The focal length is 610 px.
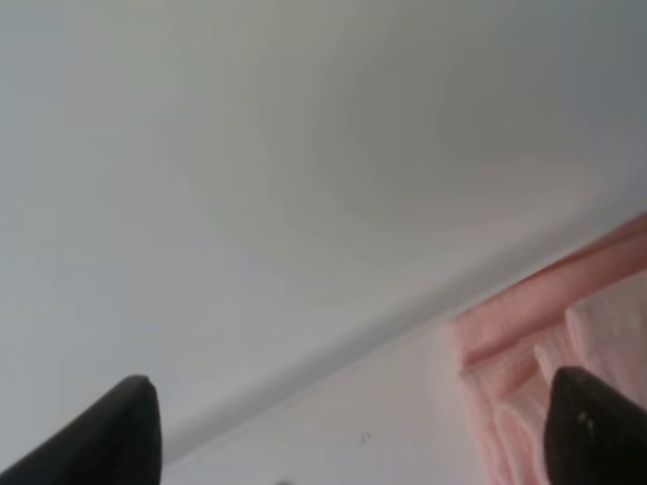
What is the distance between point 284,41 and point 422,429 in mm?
140

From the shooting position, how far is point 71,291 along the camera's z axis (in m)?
0.196

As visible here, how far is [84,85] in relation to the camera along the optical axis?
0.616ft

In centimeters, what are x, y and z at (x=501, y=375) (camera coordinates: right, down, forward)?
(6.2, 4.7, 21.5)

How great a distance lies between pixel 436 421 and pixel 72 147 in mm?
152

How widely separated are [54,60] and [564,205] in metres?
0.170

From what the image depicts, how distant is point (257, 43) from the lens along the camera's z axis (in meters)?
0.193

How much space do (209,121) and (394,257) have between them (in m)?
0.074

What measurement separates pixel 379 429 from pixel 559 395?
0.122 metres

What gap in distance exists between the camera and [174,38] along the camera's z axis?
190 mm

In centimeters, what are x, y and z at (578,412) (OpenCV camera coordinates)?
(3.9, 2.7, 9.5)

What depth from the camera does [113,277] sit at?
0.648 feet

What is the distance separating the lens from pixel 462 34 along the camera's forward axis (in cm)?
20.1

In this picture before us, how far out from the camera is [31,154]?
188 millimetres

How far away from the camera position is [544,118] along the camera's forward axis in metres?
0.207

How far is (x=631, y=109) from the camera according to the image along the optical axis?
21.0 centimetres

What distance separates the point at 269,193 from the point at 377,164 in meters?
0.037

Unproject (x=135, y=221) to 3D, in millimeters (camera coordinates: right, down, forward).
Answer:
(-59, -6, 196)
